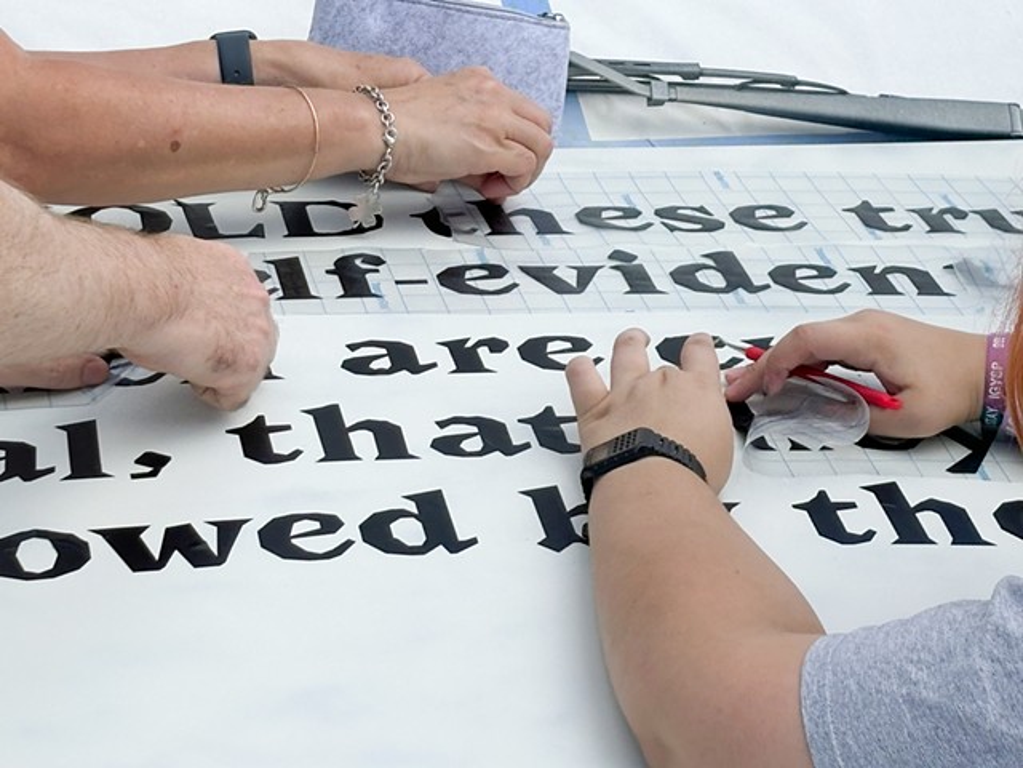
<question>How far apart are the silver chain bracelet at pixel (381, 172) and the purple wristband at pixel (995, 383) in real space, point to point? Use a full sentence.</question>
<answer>Measured point to point, the silver chain bracelet at pixel (381, 172) and the purple wristband at pixel (995, 383) are 0.43 m apart.</answer>
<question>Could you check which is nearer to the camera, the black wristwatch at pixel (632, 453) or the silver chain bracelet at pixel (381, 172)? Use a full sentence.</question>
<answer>Looking at the black wristwatch at pixel (632, 453) and the silver chain bracelet at pixel (381, 172), the camera sits closer to the black wristwatch.</answer>
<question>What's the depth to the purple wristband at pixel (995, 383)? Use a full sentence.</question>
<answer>From where the picture was taken, the purple wristband at pixel (995, 383) is about 1.39 m away.</answer>
